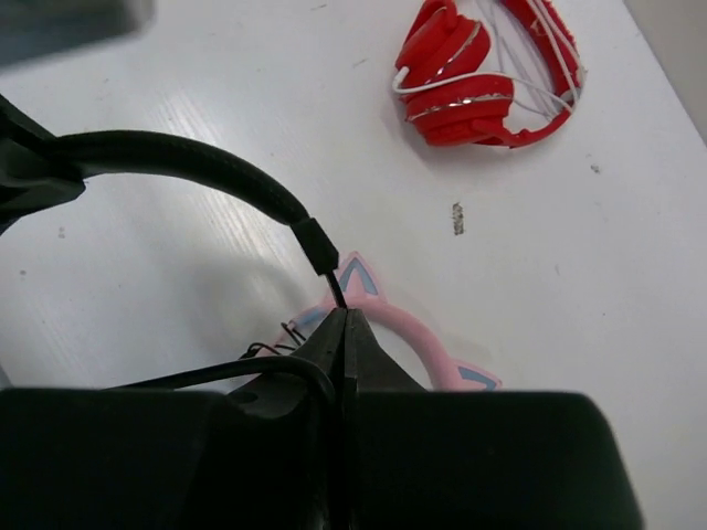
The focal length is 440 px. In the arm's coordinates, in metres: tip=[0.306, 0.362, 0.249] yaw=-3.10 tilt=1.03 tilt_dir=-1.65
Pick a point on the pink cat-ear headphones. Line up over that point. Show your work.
Pink cat-ear headphones: at (450, 374)
Going straight down, the gripper lands at: (303, 322)
Error right in the picture ≈ 0.120 m
Error up in the picture ≈ -0.042 m
Picture right, in the arm's axes = (cos(yaw), sin(yaw)) = (cos(-3.10), sin(-3.10)) = (-0.999, -0.042)
Picture up, in the arm's axes = (-sin(yaw), cos(yaw)) = (0.042, -0.999)
Move = error right × picture right + error up × picture up = 0.120 × (-0.999, -0.042) + (-0.042) × (0.042, -0.999) = (-0.122, 0.037) m
New position = tip + move = (0.306, 0.362) + (-0.122, 0.037) = (0.184, 0.399) m
Length of the move = √((-0.122)² + 0.037²) = 0.127 m
Lined up before moving (within 0.02 m)? 0.127 ≥ 0.02, so no
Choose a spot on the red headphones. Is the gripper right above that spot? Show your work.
Red headphones: at (457, 104)
Going straight down, the gripper lands at: (303, 322)
Error right in the picture ≈ 0.112 m
Error up in the picture ≈ 0.173 m
Picture right, in the arm's axes = (cos(yaw), sin(yaw)) = (cos(-3.10), sin(-3.10)) = (-0.999, -0.042)
Picture up, in the arm's axes = (-sin(yaw), cos(yaw)) = (0.042, -0.999)
Move = error right × picture right + error up × picture up = 0.112 × (-0.999, -0.042) + 0.173 × (0.042, -0.999) = (-0.105, -0.178) m
New position = tip + move = (0.306, 0.362) + (-0.105, -0.178) = (0.201, 0.184) m
Length of the move = √((-0.105)² + (-0.178)²) = 0.207 m
Lined up (within 0.02 m)? 0.207 ≥ 0.02, so no
